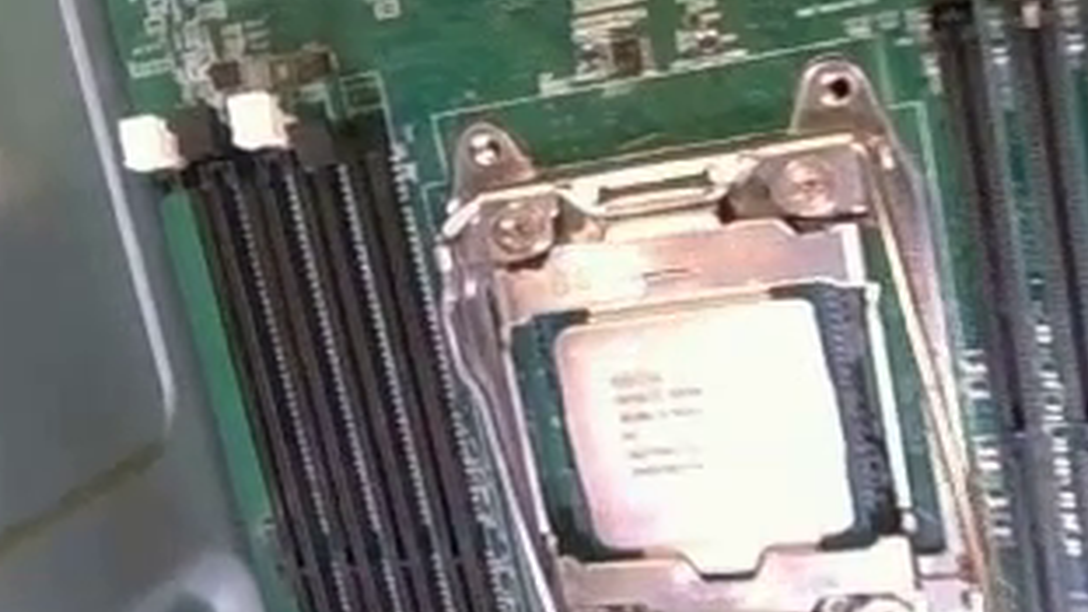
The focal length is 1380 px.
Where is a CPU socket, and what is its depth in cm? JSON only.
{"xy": [701, 351], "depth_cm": 21.0}
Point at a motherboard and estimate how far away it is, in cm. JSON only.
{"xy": [834, 148], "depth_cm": 19.9}
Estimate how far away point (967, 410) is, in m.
0.206
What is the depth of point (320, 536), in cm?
24.5
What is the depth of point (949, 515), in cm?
21.0
